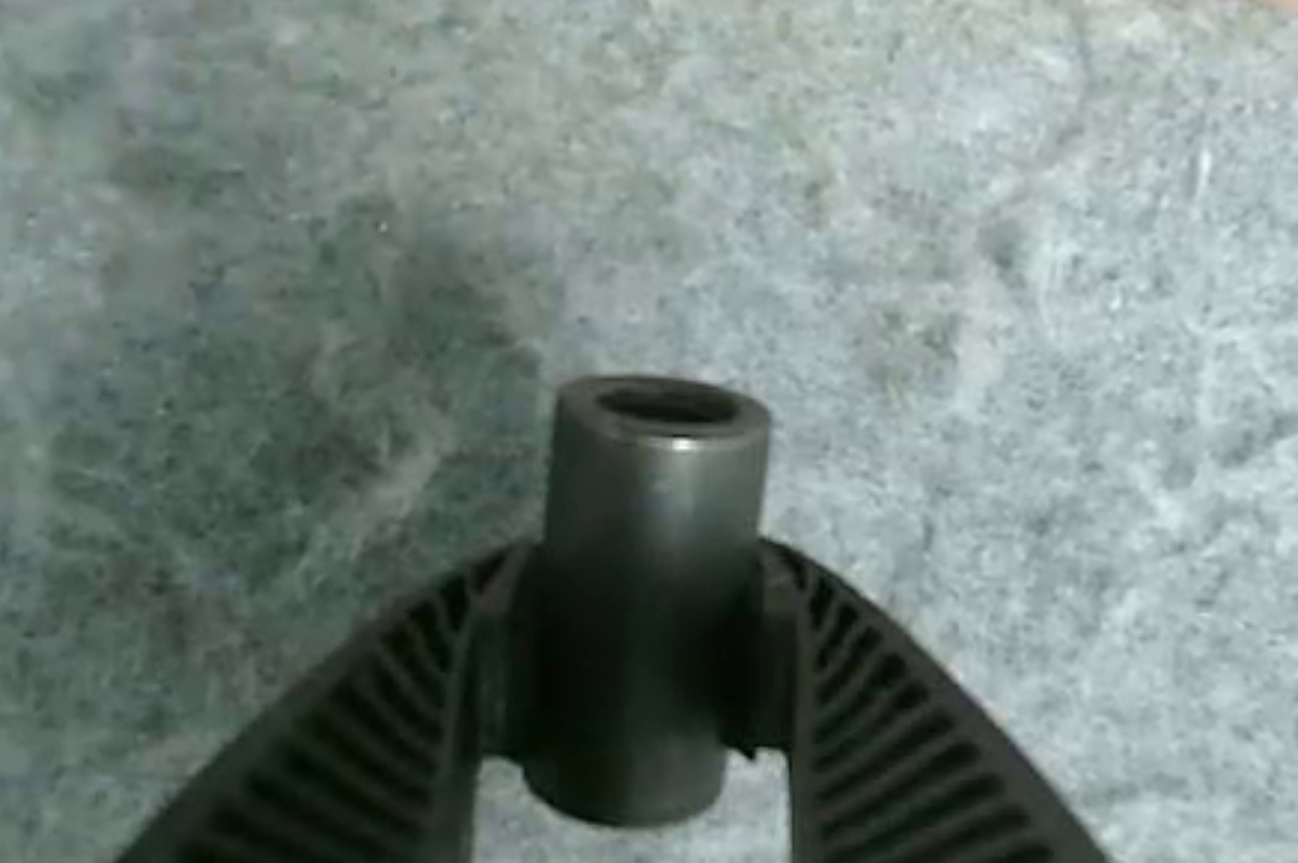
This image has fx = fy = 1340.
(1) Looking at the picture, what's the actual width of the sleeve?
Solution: About 22 mm.
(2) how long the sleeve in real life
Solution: About 39 mm.
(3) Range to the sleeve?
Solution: About 110 mm.
